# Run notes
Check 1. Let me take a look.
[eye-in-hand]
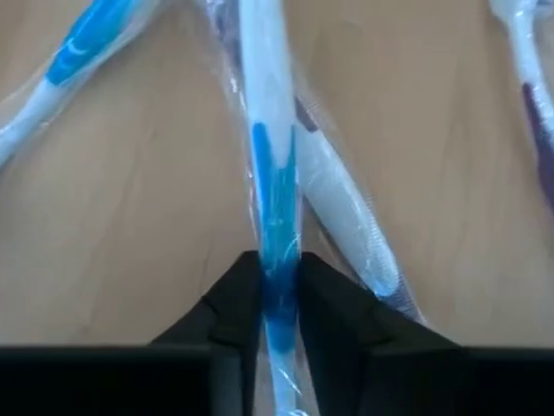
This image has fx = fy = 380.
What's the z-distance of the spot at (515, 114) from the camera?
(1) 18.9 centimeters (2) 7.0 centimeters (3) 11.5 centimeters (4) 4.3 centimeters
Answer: 3
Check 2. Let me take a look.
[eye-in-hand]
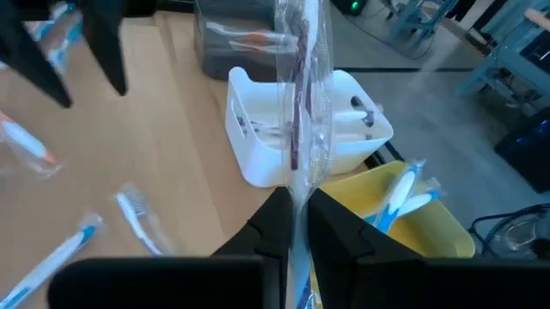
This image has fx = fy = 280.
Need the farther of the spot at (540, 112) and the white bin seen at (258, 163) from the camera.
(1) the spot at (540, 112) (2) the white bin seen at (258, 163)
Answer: 1
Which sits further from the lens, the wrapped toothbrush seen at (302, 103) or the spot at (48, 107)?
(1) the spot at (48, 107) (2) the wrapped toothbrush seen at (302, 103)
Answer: 1
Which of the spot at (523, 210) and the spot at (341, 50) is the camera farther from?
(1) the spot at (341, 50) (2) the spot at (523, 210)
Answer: 1
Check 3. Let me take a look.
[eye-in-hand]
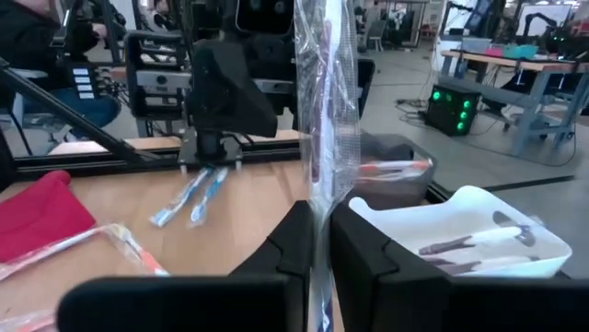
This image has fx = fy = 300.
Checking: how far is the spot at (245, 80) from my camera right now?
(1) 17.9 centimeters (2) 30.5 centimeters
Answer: 1
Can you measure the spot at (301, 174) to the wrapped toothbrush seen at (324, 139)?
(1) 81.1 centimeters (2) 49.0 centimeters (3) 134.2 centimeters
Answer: 2
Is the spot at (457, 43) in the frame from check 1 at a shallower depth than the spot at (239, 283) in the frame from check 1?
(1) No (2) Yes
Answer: 1
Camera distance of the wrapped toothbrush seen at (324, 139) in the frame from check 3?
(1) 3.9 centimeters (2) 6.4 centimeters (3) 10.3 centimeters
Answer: 3
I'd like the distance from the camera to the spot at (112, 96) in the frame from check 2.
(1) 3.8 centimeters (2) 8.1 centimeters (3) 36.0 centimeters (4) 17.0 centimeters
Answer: 3
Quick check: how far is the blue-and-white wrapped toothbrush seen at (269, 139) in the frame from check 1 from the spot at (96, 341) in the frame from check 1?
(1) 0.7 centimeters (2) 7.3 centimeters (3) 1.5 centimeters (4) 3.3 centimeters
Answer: 2
